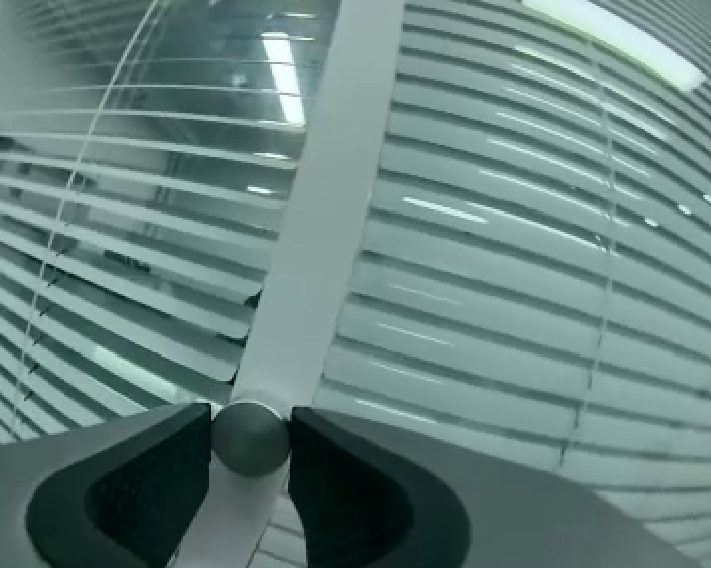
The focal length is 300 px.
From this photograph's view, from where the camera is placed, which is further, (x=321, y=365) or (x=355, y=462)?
(x=321, y=365)

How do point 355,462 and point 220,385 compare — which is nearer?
point 355,462

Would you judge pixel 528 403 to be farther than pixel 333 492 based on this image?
Yes

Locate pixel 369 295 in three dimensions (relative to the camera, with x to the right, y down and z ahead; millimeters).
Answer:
(6, 5, 140)

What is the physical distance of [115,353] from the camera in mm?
140

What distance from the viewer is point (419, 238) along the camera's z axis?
0.14 metres

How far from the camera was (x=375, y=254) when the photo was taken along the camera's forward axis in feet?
0.47

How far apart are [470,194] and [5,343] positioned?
329mm

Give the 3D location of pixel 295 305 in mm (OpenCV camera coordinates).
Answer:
(-24, 9, 122)

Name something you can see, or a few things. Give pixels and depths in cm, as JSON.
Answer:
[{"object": "frame post", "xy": [323, 146], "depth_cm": 12.8}, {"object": "small control knob", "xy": [252, 440], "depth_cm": 11.0}]

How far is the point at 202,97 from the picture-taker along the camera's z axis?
15.7 cm

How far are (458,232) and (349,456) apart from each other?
0.361 ft

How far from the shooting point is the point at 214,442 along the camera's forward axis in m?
0.10

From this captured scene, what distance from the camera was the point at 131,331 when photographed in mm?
141

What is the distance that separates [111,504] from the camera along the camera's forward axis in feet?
0.15

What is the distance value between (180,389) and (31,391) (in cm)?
13.3

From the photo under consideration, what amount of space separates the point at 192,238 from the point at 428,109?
145 mm

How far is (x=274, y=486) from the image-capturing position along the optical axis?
0.13m
